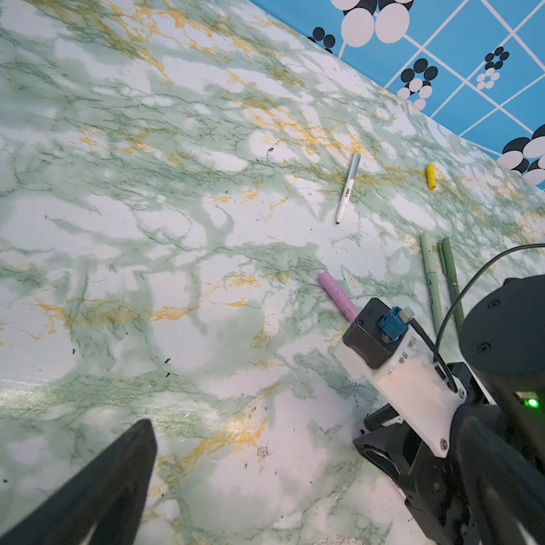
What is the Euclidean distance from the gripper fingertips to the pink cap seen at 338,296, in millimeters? 232
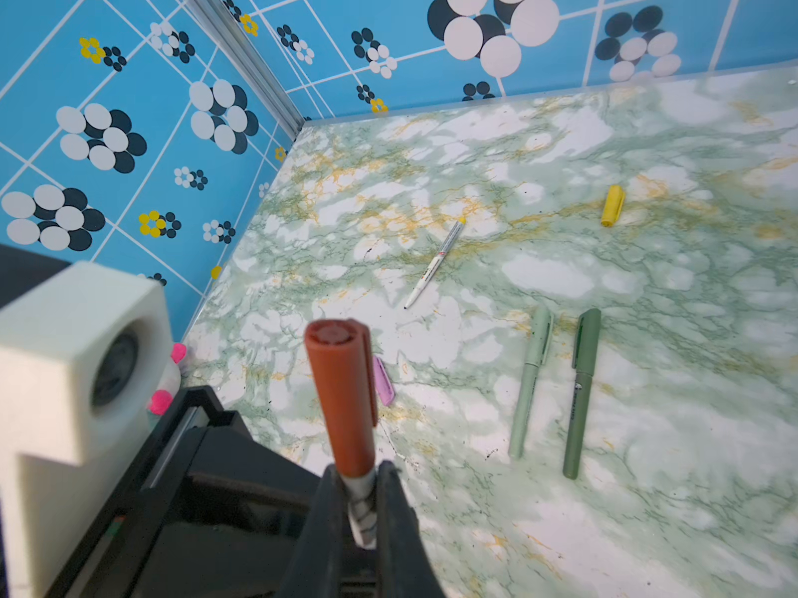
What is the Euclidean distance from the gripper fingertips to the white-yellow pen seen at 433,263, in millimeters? 343
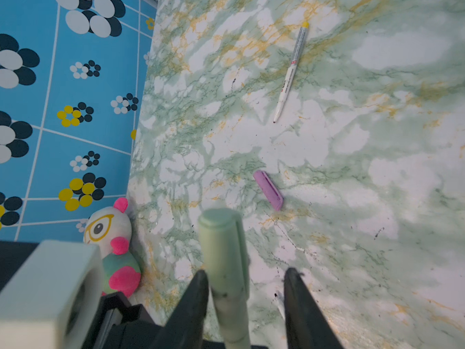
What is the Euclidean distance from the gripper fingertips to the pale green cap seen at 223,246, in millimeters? 31
